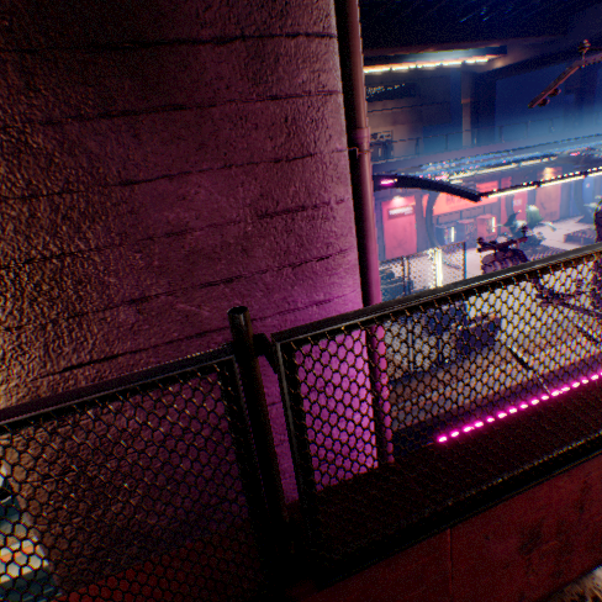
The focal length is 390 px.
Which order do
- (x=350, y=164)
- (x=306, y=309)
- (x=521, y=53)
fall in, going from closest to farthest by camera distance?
(x=306, y=309)
(x=350, y=164)
(x=521, y=53)

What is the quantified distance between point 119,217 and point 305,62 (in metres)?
1.68

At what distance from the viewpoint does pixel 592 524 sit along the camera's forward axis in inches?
99.3

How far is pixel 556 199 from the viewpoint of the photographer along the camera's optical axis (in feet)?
106

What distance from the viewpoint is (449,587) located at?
2194 mm

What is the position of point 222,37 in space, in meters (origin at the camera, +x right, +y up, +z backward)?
(-0.51, 1.72, -2.45)

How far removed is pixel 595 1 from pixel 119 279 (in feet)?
123

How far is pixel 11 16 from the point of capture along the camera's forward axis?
6.82ft

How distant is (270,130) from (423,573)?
2785mm

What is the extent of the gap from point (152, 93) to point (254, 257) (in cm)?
128

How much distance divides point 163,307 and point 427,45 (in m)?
28.2

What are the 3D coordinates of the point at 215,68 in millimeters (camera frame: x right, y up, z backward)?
(-564, 1535, -2494)

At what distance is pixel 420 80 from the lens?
154 ft

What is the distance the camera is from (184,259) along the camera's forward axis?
2812 mm

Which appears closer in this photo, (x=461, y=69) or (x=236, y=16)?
(x=236, y=16)

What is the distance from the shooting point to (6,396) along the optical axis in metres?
2.72

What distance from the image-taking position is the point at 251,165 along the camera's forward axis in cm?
277

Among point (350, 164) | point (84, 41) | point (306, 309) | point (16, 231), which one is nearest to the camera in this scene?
point (84, 41)

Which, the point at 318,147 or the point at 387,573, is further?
the point at 318,147

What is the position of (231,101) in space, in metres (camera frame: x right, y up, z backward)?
(-0.47, 1.36, -2.59)

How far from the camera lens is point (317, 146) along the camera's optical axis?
290cm

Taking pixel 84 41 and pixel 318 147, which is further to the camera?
pixel 318 147

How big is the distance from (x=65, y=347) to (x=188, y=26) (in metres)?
2.26
